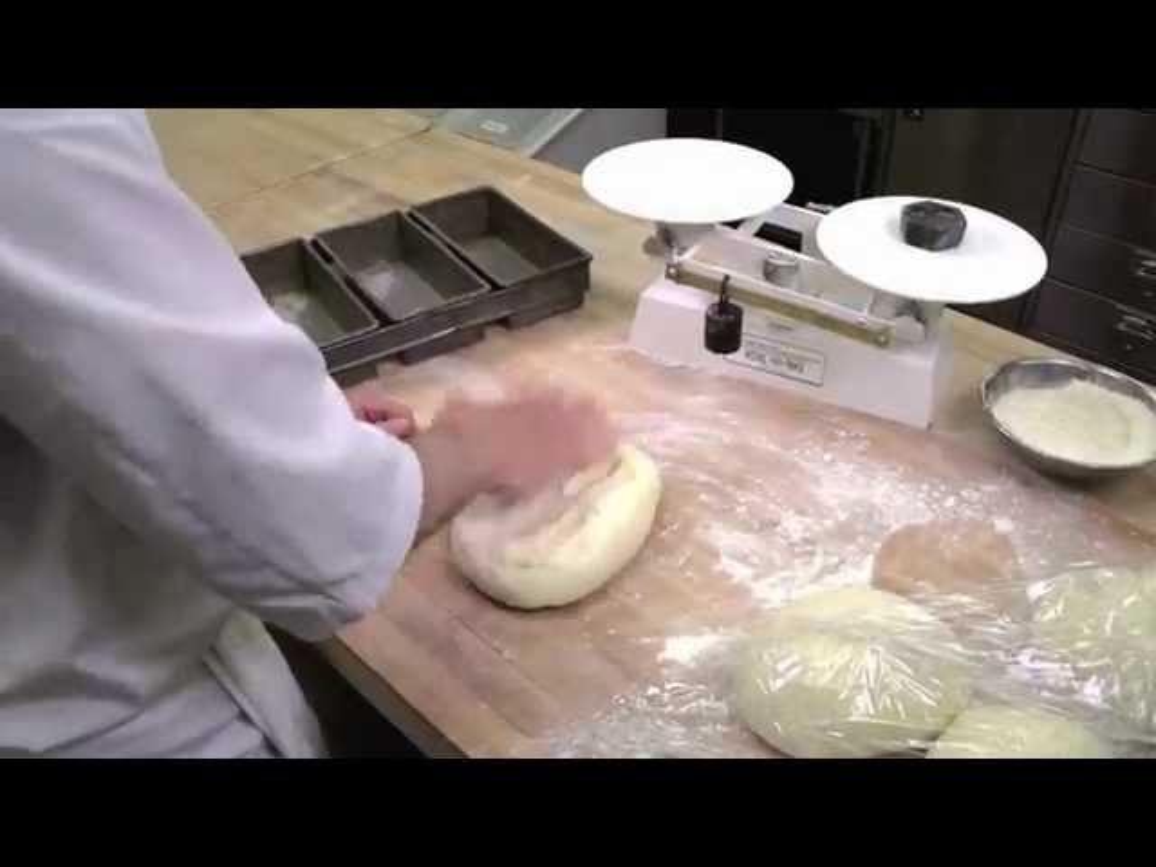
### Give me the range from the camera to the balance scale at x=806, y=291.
193.2 cm.

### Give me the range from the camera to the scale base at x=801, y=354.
190.2 cm.

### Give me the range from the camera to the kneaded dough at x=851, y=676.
155.4 cm.

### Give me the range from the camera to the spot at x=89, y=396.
133.7 cm.

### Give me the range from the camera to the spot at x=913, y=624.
160.1 cm.

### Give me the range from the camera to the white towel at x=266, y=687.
162.3 cm.

